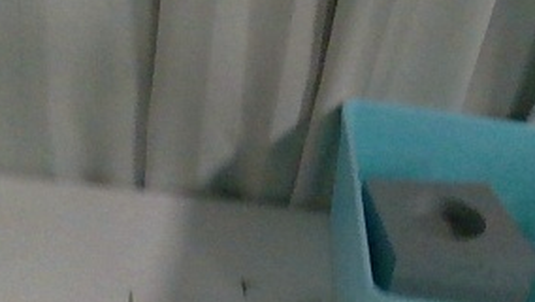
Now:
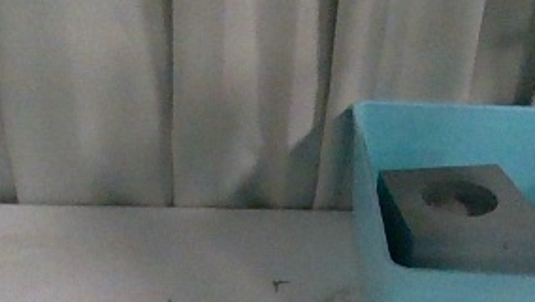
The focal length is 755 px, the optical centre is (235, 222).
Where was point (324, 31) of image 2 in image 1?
[322, 23]
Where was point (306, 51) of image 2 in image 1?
[299, 42]
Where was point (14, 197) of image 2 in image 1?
out of view
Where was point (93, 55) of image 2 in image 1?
[71, 22]
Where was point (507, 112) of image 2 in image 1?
[502, 127]
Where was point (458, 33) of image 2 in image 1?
[461, 40]
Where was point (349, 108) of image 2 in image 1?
[339, 105]
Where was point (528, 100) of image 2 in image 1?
[525, 114]
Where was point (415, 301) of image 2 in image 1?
out of view
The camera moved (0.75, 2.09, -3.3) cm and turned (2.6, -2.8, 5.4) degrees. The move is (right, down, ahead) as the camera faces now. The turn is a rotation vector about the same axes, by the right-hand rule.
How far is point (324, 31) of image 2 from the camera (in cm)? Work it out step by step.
In image 1: (322, 23)
Lens distortion: small
With the camera's turn undone = (322, 23) rotated by (-2.6, 2.8, -5.4) degrees = (341, 49)
Shift in y = 49 - 31 = 18 px
Pixels from centre = 49 - 222 = -173 px
Depth = (focal length * move down - pixels from centre * move ahead) / shift = (755 * 2.09 - (-173) * (-3.3)) / 18 = (1577.95 - 570.9) / 18 = 1007.05 / 18 = 55.9 cm
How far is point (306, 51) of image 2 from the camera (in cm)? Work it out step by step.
In image 1: (299, 42)
Lens distortion: small
With the camera's turn undone = (299, 42) rotated by (-2.6, 2.8, -5.4) degrees = (320, 70)
Shift in y = 70 - 51 = 19 px
Pixels from centre = 70 - 222 = -152 px
Depth = (focal length * move down - pixels from centre * move ahead) / shift = (755 * 2.09 - (-152) * (-3.3)) / 19 = (1577.95 - 501.6) / 19 = 1076.35 / 19 = 56.6 cm
